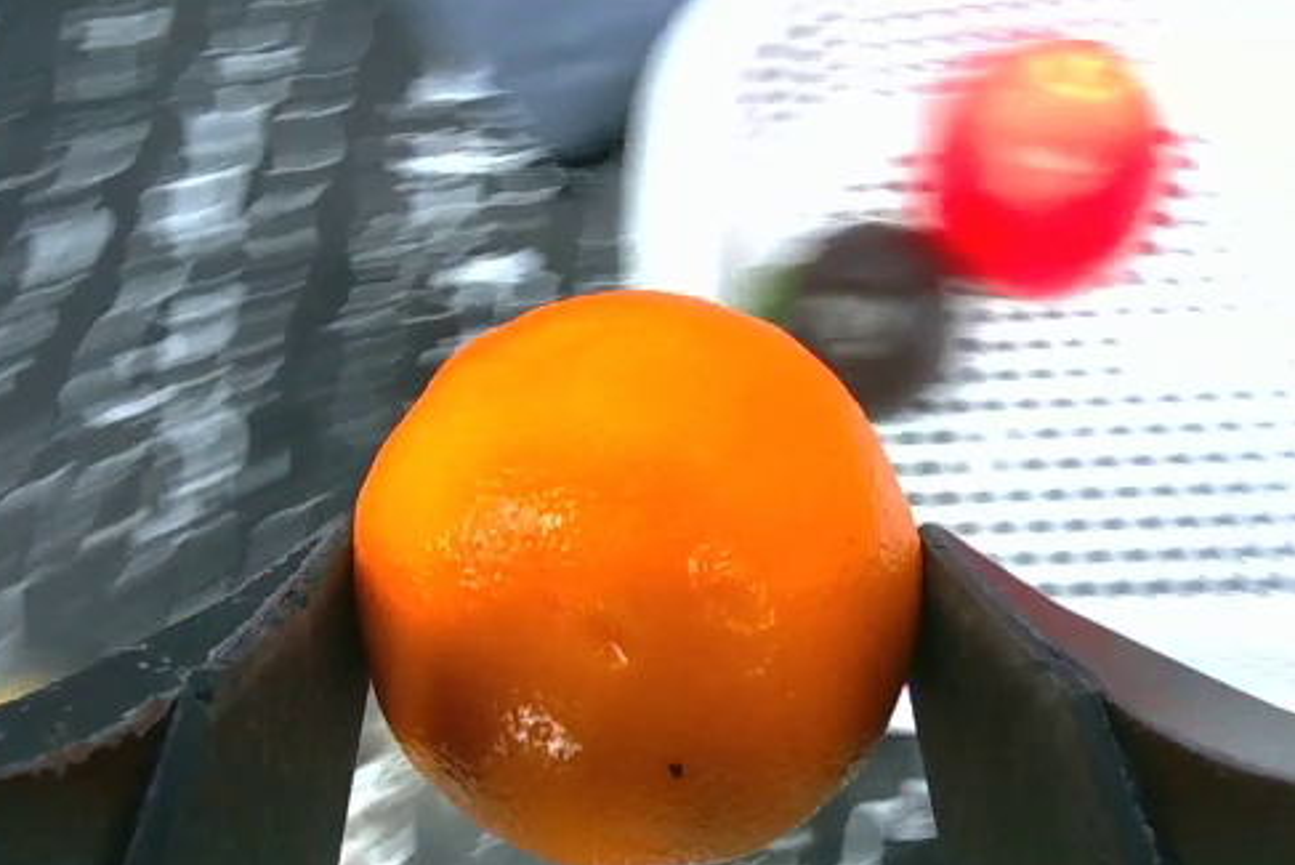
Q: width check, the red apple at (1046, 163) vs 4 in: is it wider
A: no
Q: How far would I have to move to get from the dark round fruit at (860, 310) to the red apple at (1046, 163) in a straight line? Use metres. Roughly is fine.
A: around 0.07 m
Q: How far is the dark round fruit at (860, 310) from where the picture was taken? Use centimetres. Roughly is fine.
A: around 31 cm
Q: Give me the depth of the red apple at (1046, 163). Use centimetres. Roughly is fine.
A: around 30 cm
